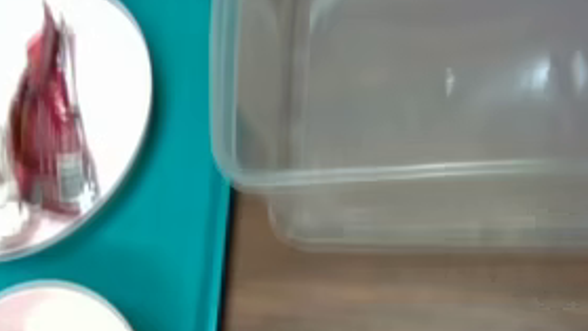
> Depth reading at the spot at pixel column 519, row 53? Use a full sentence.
Seen from the camera, the spot at pixel column 519, row 53 lies at a depth of 0.377 m.
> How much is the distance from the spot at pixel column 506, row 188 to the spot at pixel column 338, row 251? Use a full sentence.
The actual distance between the spot at pixel column 506, row 188 and the spot at pixel column 338, row 251 is close to 0.103 m.
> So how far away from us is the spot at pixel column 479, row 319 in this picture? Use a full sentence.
The spot at pixel column 479, row 319 is at a depth of 0.330 m.
